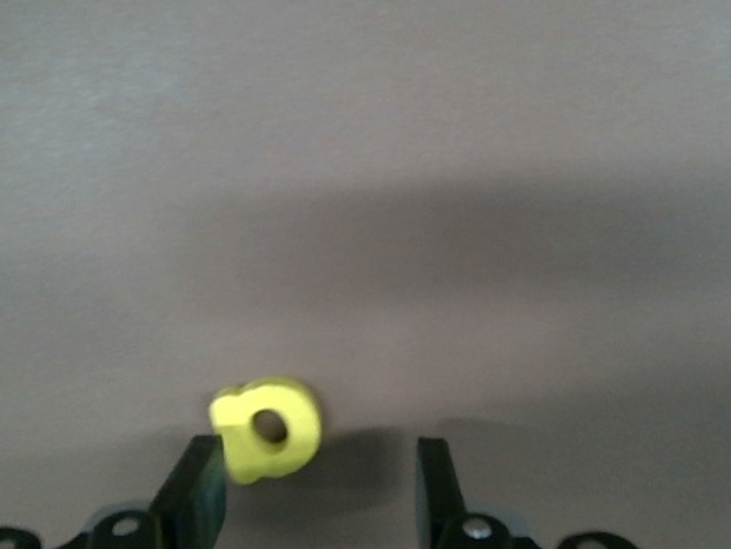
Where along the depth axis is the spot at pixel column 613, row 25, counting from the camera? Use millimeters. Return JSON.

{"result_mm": 156}

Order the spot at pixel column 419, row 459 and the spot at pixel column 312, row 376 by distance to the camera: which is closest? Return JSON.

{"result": "spot at pixel column 419, row 459"}

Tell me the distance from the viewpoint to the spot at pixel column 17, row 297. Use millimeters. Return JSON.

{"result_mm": 167}

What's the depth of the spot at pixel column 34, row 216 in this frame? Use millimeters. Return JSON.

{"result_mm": 163}

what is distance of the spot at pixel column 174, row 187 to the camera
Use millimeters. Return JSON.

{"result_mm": 162}

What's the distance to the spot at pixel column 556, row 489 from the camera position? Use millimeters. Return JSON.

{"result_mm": 176}

